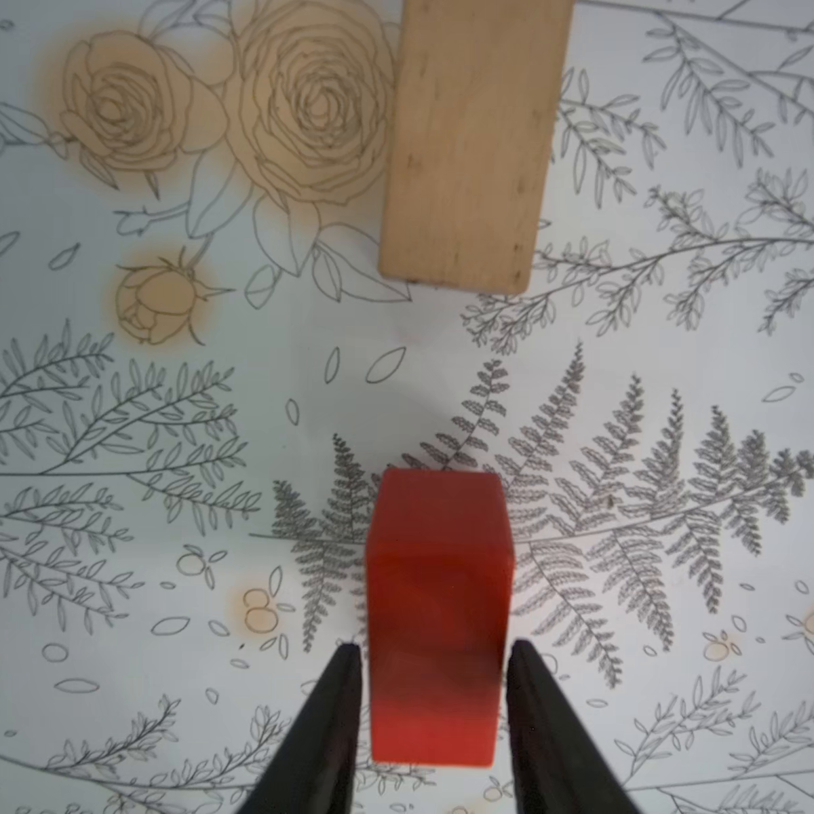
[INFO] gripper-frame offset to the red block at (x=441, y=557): 0.2 cm right, then 2.6 cm up, then 0.2 cm forward
